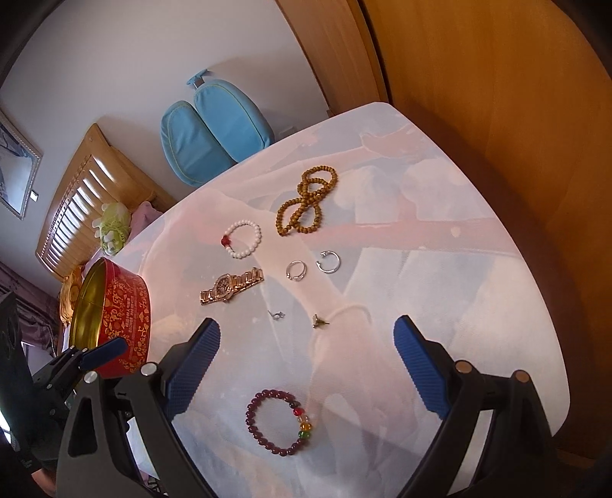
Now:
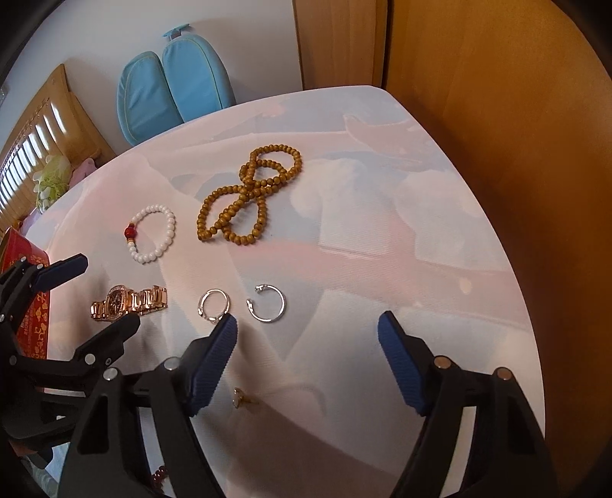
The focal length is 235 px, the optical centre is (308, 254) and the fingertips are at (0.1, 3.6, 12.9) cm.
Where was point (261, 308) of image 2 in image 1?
[325, 265]
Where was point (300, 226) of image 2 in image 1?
[342, 215]
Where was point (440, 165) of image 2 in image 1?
[432, 154]
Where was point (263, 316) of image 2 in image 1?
[327, 269]
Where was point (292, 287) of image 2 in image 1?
[343, 250]
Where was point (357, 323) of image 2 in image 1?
[385, 264]
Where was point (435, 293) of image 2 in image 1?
[434, 239]
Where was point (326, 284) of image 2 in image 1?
[363, 245]
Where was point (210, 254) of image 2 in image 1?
[289, 242]
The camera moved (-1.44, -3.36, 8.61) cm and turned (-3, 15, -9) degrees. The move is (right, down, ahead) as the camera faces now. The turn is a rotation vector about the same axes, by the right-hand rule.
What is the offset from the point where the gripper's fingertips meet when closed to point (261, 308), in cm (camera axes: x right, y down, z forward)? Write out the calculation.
Same point in image 1: (325, 265)
Lens distortion: small
Without the rotation = (325, 265) rotated by (3, -15, 9) degrees = (262, 250)
Disparity in y = 250 − 308 = -58 px
Pixels from centre = 250 − 254 = -4 px
Depth = (focal length × move down − pixels from centre × move ahead) ÷ disparity = (235 × (-3.36) − (-4) × 8.61) ÷ (-58) = (-789.6 − (-34.44)) ÷ (-58) = -755.16 ÷ (-58) = 13.0 cm
Right of the camera ≈ -2.7 cm
Down from the camera ≈ 3.1 cm
From the fingertips = (right, down, depth) − fingertips = (-2.7, 3.1, 13.0) − (0.1, 3.6, 12.9) = (-2.8, -0.5, 0.1) cm
Between the fingers? maybe
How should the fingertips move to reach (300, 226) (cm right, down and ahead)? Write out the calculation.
Same point in image 1: (342, 215)
Lens distortion: too large to triangulate
Depth by eye ≈ 15.2 cm
Right of the camera = (x − centre x) × depth ÷ focal length = (300 − 308) × 15.2 ÷ 235 = -0.5 cm
Down from the camera = (y − centre y) × depth ÷ focal length = (226 − 254) × 15.2 ÷ 235 = -1.8 cm
From the fingertips = (right, down, depth) − fingertips = (-0.5, -1.8, 15.2) − (0.1, 3.6, 12.9) = (-0.6, -5.4, 2.3) cm
Between the fingers? no
